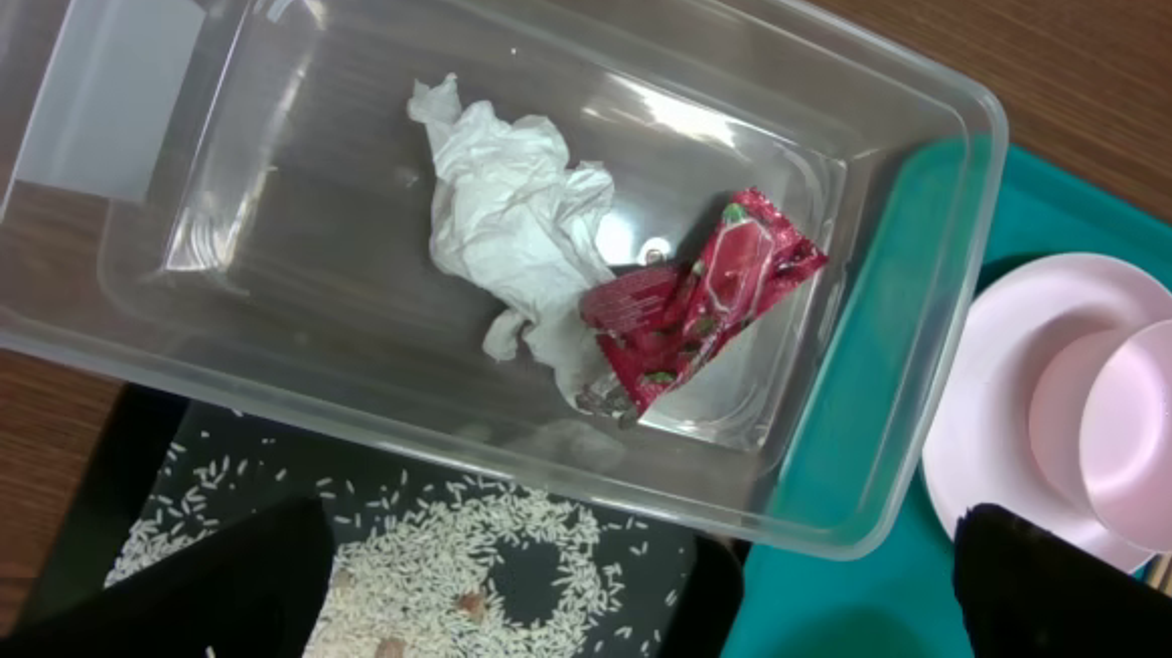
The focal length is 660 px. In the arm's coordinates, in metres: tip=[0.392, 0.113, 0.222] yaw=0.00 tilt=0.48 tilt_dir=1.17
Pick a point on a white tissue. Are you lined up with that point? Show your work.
White tissue: pixel (516, 212)
Going straight down, the gripper lands at: (550, 364)
Gap right in the image ≈ -0.016 m
Gap up in the image ≈ 0.065 m
Image right, in the arm's axes = (cos(yaw), sin(yaw)) = (cos(0.00), sin(0.00)) = (1.000, 0.000)
Image up, in the arm's axes = (-sin(yaw), cos(yaw)) = (0.000, 1.000)
Move = gap right · image right + gap up · image up = -0.016 · (1.000, 0.000) + 0.065 · (0.000, 1.000) = (-0.016, 0.065) m
New position = tip + move = (0.392, 0.113) + (-0.016, 0.065) = (0.376, 0.178) m
Length of the move = √((-0.016)² + 0.065²) = 0.067 m
Lined up (within 0.02 m)? 0.067 ≥ 0.02, so no
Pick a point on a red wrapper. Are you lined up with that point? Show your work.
Red wrapper: pixel (669, 312)
Going straight down, the gripper lands at: (550, 364)
Gap right in the image ≈ 0.052 m
Gap up in the image ≈ 0.025 m
Image right, in the arm's axes = (cos(yaw), sin(yaw)) = (cos(0.00), sin(0.00)) = (1.000, 0.000)
Image up, in the arm's axes = (-sin(yaw), cos(yaw)) = (0.000, 1.000)
Move = gap right · image right + gap up · image up = 0.052 · (1.000, 0.000) + 0.025 · (0.000, 1.000) = (0.052, 0.025) m
New position = tip + move = (0.392, 0.113) + (0.052, 0.025) = (0.444, 0.138) m
Length of the move = √(0.052² + 0.025²) = 0.058 m
Lined up (within 0.02 m)? 0.058 ≥ 0.02, so no
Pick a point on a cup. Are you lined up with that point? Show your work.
Cup: pixel (1148, 407)
Going straight down, the gripper lands at: (550, 364)
Gap right in the image ≈ 0.346 m
Gap up in the image ≈ -0.030 m
Image right, in the arm's axes = (cos(yaw), sin(yaw)) = (cos(0.00), sin(0.00)) = (1.000, 0.000)
Image up, in the arm's axes = (-sin(yaw), cos(yaw)) = (0.000, 1.000)
Move = gap right · image right + gap up · image up = 0.346 · (1.000, 0.000) + (-0.030) · (0.000, 1.000) = (0.346, -0.030) m
New position = tip + move = (0.392, 0.113) + (0.346, -0.030) = (0.738, 0.083) m
Length of the move = √(0.346² + (-0.030)²) = 0.347 m
Lined up (within 0.02 m)? 0.347 ≥ 0.02, so no
